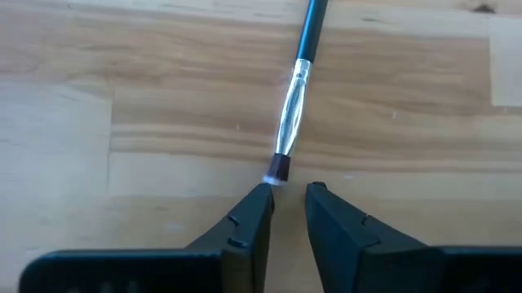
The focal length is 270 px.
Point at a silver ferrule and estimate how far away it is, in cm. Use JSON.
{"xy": [296, 94], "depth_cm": 11.2}
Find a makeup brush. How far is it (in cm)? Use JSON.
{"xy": [276, 177], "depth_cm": 10.8}
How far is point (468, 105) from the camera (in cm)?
12.1
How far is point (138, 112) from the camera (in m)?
0.106
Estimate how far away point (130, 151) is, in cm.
10.4
